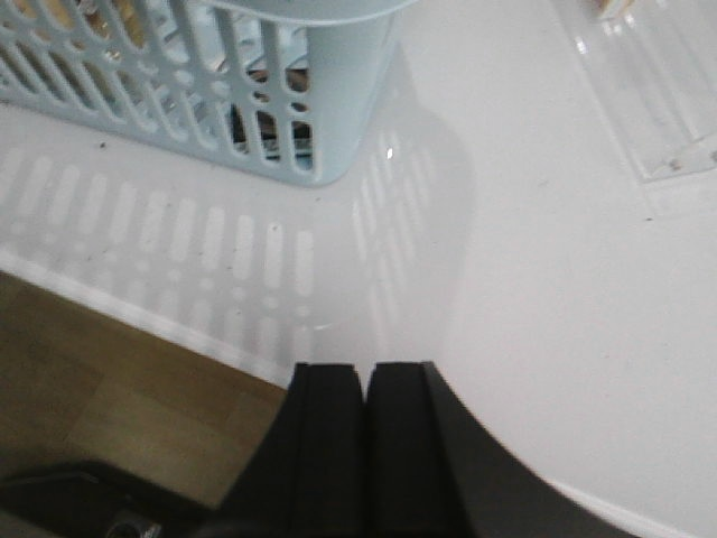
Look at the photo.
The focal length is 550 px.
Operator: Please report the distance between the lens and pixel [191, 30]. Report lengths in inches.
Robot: 9.1 inches
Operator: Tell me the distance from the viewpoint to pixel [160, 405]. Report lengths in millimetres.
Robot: 1064 millimetres
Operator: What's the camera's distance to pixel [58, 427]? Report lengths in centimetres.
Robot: 103.8 centimetres
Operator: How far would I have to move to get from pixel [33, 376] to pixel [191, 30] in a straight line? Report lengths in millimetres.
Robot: 1056 millimetres
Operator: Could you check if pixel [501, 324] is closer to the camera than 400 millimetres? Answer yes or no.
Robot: yes
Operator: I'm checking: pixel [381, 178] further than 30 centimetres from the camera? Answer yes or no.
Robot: yes
